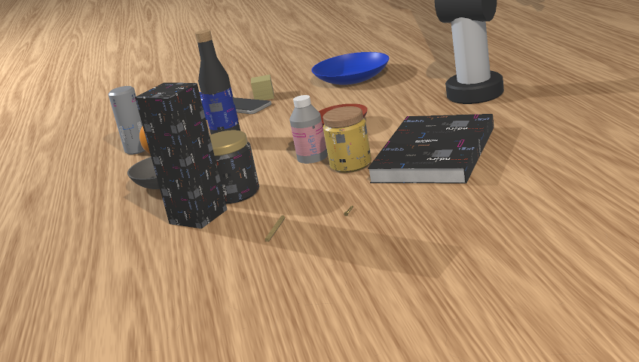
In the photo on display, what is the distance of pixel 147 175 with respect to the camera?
152.6 centimetres

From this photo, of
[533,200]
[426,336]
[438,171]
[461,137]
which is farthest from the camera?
[461,137]

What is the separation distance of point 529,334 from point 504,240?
21.9 centimetres

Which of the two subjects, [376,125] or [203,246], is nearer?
[203,246]

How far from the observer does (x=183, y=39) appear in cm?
263.3

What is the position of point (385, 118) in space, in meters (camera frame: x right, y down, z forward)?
(0.132, -0.126, 1.625)

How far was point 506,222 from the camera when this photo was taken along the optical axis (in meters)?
1.144

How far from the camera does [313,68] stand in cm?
191.8

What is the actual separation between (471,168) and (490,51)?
27.20 inches

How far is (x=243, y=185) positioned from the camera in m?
1.355

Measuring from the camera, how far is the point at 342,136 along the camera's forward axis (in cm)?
137.1

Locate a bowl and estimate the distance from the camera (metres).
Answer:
(350, 67), 1.963 metres

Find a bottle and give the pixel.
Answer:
[215, 87]

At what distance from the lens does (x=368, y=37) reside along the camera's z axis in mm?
2248

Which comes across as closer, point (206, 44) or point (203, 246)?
point (203, 246)

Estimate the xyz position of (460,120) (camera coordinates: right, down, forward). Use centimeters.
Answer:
(25.5, -10.9, 146.6)

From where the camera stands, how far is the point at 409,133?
4.749 ft

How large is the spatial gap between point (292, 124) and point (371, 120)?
23.1 cm

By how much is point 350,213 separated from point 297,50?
3.519 ft
